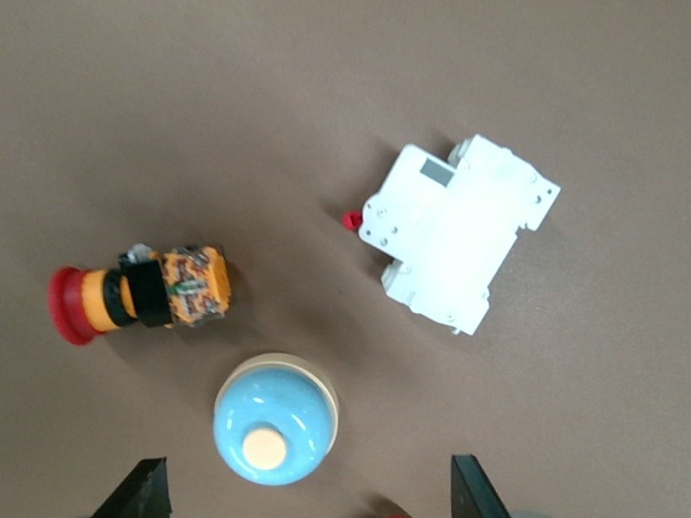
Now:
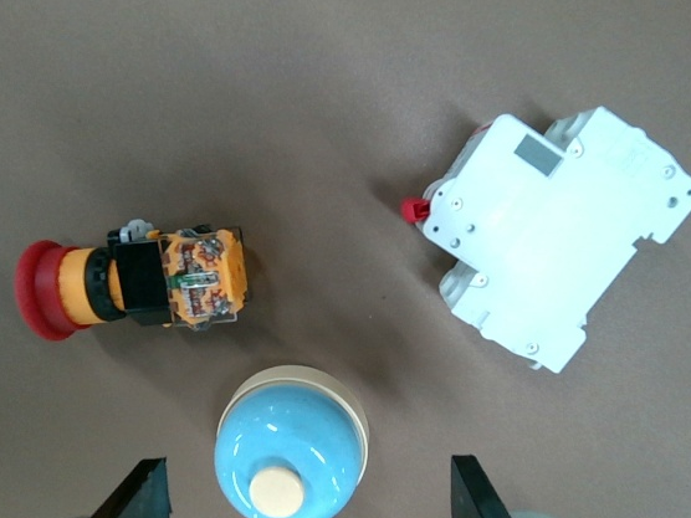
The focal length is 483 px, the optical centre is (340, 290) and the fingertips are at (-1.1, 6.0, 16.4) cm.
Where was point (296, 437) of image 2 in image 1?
[278, 405]
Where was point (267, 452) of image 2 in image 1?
[255, 418]
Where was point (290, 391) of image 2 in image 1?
[271, 372]
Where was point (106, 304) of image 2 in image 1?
[120, 312]
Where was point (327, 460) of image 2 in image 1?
[304, 423]
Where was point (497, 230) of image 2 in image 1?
[414, 229]
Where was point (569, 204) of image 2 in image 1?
[464, 206]
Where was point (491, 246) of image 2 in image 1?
[411, 242]
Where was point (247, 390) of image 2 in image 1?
[236, 375]
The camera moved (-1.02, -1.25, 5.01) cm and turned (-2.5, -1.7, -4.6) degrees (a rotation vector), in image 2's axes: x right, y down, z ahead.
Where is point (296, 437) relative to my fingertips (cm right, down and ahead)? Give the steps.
In image 1: (278, 405)
Lens distortion: small
Without the rotation = (278, 405) rotated by (2.5, 1.7, 4.6) degrees = (285, 378)
Shift in y = 378 - 437 = -59 px
Pixels from centre = 378 - 290 = 88 px
Depth = (focal length · move down - pixels from centre · move ahead) / shift = (483 · (-1.25) - 88 · 5.01) / (-59) = (-603.75 - 440.88) / (-59) = -1044.63 / (-59) = 17.7 cm
Right of the camera = (x - centre x) · depth / focal length = (296 - 340) · 17.7 / 483 = -1.6 cm
Down from the camera = (y - centre y) · depth / focal length = (437 - 290) · 17.7 / 483 = 5.4 cm
Offset = (right, down, depth) - fingertips = (-1.6, 5.4, 17.7) - (-1.1, 6.0, 16.4) = (-0.5, -0.6, 1.3) cm
Between the fingers? maybe
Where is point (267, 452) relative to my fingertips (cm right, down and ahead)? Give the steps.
In image 1: (255, 418)
Lens distortion: small
Without the rotation = (255, 418) rotated by (2.5, 1.7, 4.6) degrees = (261, 389)
Shift in y = 389 - 452 = -63 px
Pixels from centre = 389 - 290 = 99 px
Depth = (focal length · move down - pixels from centre · move ahead) / shift = (483 · (-1.25) - 99 · 5.01) / (-63) = (-603.75 - 495.99) / (-63) = -1099.74 / (-63) = 17.5 cm
Right of the camera = (x - centre x) · depth / focal length = (267 - 340) · 17.5 / 483 = -2.6 cm
Down from the camera = (y - centre y) · depth / focal length = (452 - 290) · 17.5 / 483 = 5.9 cm
Offset = (right, down, depth) - fingertips = (-2.6, 5.9, 17.5) - (-1.1, 6.0, 16.4) = (-1.5, -0.1, 1.1) cm
Between the fingers? maybe
